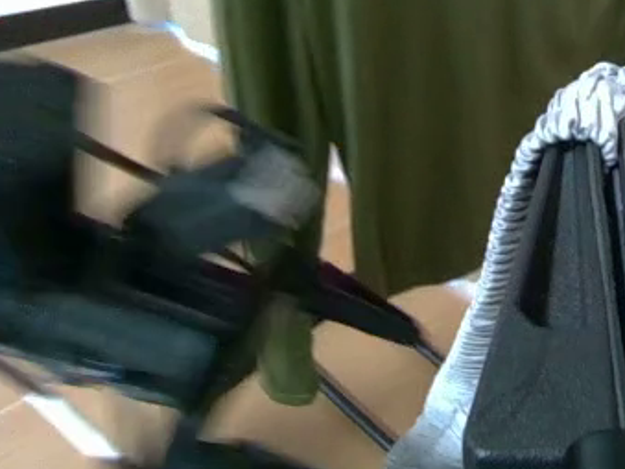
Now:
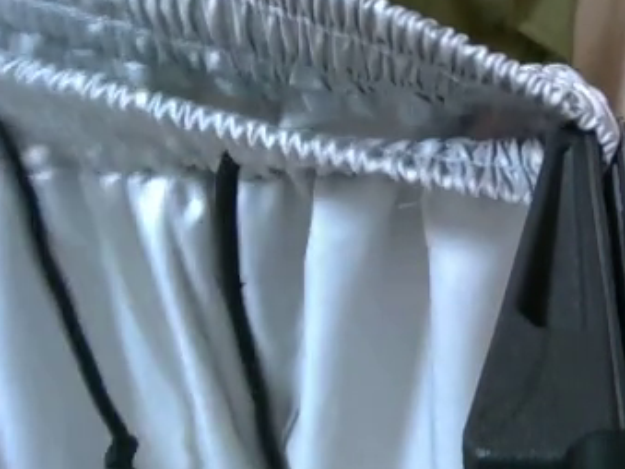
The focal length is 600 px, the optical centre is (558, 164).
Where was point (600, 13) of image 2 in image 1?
out of view
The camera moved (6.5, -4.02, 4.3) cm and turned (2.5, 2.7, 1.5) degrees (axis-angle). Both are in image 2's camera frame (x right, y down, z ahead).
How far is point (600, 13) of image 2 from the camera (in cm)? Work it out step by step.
Same point in image 1: out of view, so can't triangulate
Estimated depth: about 61.0 cm
